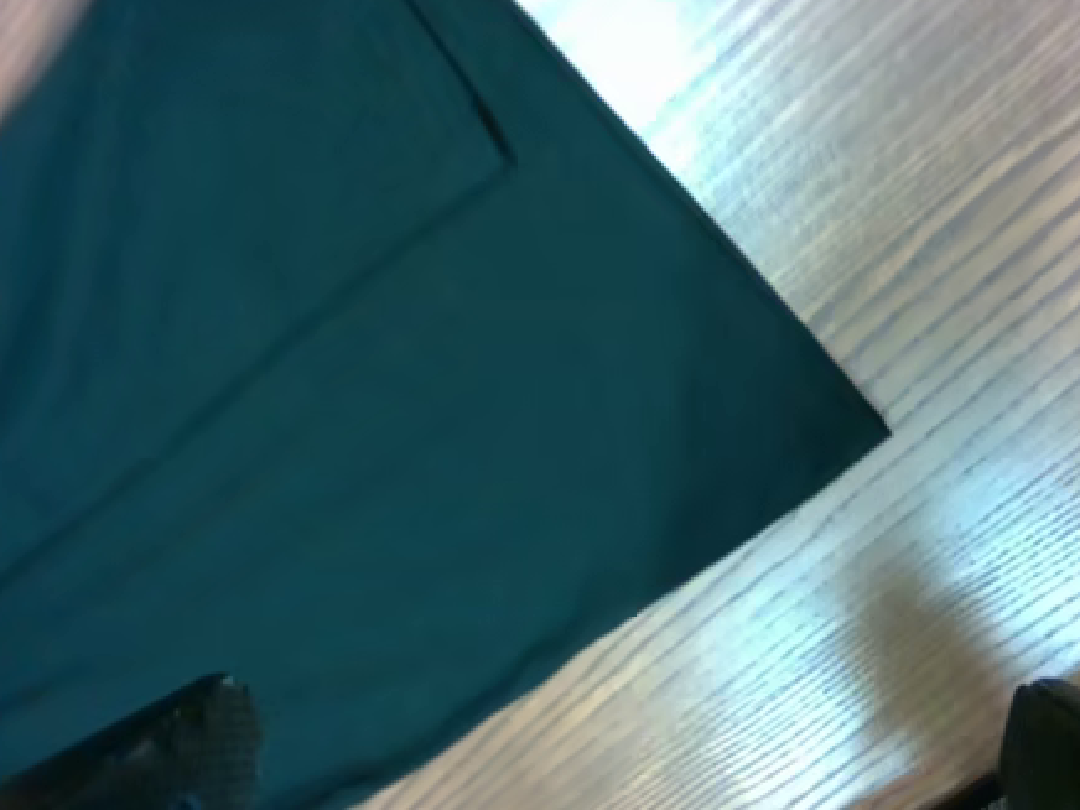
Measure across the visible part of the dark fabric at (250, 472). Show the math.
Actual span ≈ 32.2 cm
Edges: (8, 120), (439, 746)
Span in pixels = √((439 − 8)² + (746 − 120)²) = 760 px
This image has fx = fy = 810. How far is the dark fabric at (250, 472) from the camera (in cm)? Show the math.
Depth = focal length × actual span / span in pixels = 810 × 32.2 / 760 = 34.3 cm
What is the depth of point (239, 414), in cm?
34.2
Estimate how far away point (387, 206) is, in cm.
30.9
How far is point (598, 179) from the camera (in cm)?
29.6
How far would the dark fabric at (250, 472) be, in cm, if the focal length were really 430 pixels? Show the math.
Depth = focal length × actual span / span in pixels = 430 × 32.2 / 760 = 18.2 cm
